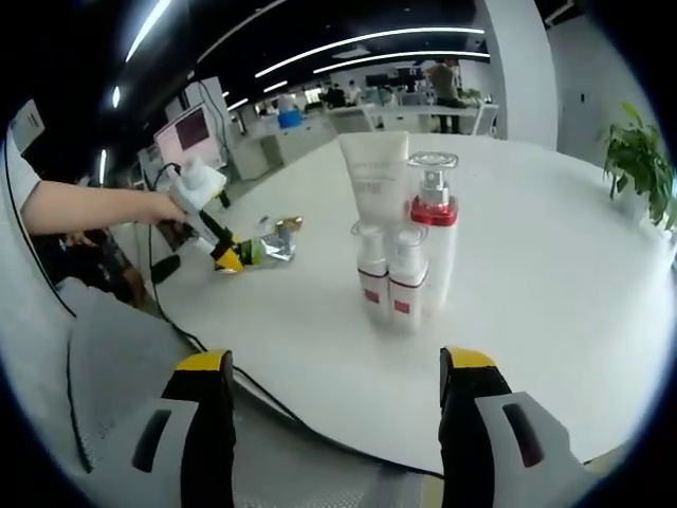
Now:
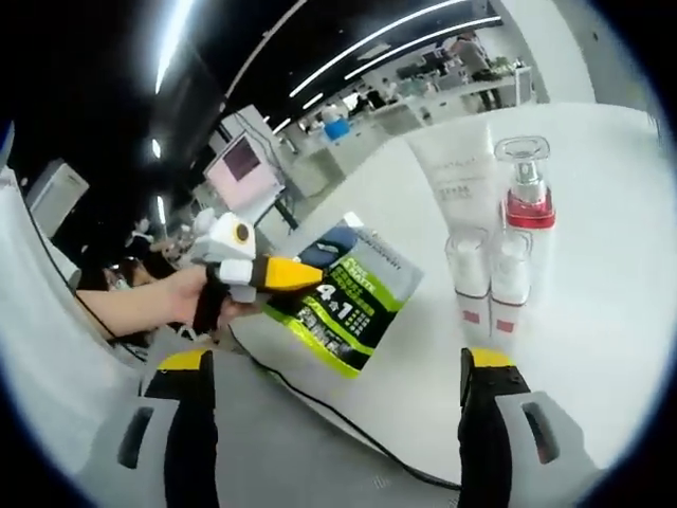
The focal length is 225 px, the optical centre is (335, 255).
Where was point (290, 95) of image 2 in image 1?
[255, 76]
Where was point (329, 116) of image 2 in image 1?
[285, 105]
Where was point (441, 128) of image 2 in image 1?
[374, 134]
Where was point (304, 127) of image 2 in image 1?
[258, 110]
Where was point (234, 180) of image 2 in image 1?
[180, 148]
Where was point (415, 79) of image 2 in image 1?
[381, 89]
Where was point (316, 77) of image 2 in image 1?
[286, 64]
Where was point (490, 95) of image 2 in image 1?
[448, 120]
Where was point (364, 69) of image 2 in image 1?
[335, 67]
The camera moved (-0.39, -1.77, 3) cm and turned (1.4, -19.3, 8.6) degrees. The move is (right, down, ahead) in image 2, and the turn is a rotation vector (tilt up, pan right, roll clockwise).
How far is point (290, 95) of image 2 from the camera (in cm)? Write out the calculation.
Same point in image 1: (255, 76)
Lens distortion: too large to triangulate
Estimated depth ~ 387.7 cm
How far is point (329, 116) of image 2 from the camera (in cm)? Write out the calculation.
Same point in image 1: (285, 105)
Lens distortion: too large to triangulate
Estimated depth ~ 350.6 cm
